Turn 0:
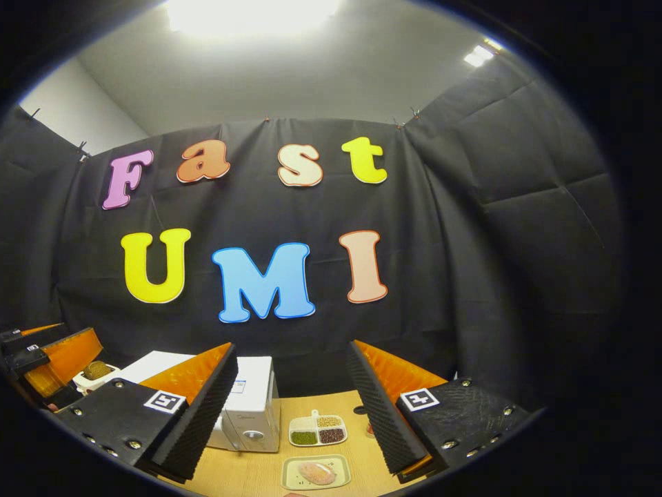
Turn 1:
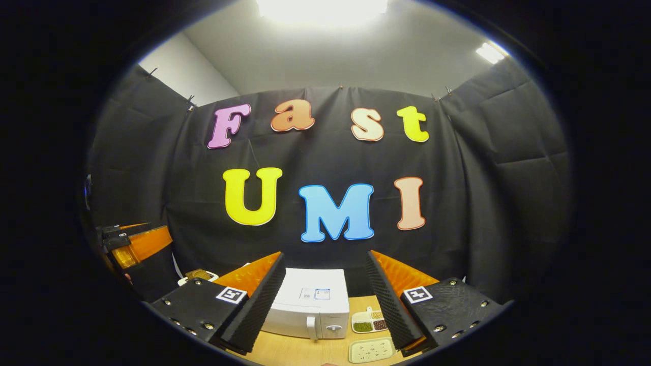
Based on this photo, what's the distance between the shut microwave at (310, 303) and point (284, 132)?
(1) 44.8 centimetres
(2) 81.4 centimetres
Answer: (2) 81.4 centimetres
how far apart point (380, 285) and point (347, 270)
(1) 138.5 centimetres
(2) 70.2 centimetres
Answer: (2) 70.2 centimetres
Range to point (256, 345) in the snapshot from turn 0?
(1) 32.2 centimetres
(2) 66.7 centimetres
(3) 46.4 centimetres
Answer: (2) 66.7 centimetres
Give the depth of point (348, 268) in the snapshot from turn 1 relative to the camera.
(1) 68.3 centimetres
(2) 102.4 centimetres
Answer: (1) 68.3 centimetres
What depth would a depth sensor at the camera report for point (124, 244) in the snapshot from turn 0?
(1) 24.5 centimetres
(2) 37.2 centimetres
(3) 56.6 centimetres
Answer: (3) 56.6 centimetres
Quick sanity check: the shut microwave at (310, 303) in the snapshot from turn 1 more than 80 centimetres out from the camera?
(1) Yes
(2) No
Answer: (2) No
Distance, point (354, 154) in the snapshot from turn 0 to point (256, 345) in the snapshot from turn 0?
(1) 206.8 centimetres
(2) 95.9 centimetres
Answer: (2) 95.9 centimetres
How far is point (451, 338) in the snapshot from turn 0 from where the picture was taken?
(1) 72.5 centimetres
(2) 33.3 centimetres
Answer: (1) 72.5 centimetres
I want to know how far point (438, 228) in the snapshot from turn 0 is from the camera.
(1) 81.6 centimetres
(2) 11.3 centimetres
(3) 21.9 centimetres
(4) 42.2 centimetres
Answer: (1) 81.6 centimetres
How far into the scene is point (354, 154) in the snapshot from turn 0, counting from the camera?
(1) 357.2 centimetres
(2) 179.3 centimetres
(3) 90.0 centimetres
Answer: (3) 90.0 centimetres
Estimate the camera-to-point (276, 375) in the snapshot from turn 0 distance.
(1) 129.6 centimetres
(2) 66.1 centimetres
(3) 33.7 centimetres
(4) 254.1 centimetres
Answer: (2) 66.1 centimetres
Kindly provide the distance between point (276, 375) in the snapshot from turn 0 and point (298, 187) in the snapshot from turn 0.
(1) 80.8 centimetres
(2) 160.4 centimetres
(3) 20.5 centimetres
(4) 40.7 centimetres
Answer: (1) 80.8 centimetres
